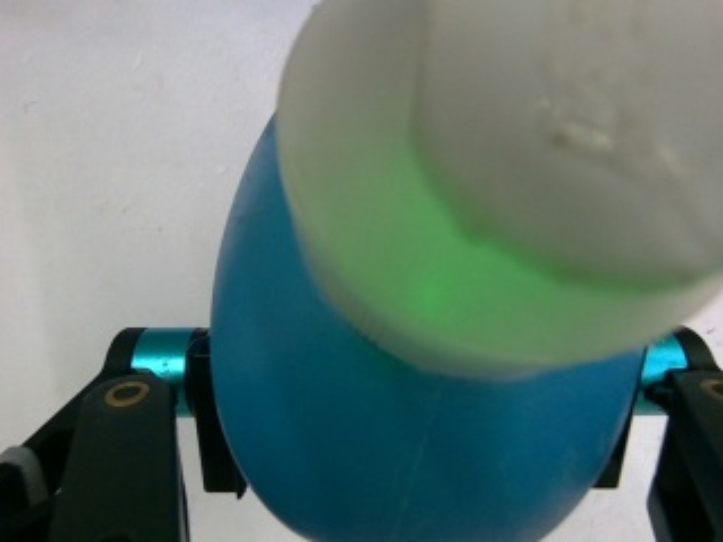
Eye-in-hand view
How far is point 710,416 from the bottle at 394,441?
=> Around 0.041 m, point to point.
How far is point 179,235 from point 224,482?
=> Around 0.165 m, point to point.
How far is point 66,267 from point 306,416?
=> Around 0.204 m, point to point.
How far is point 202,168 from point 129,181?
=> Around 0.035 m, point to point.
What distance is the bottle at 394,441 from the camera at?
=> 0.060 m from the camera.
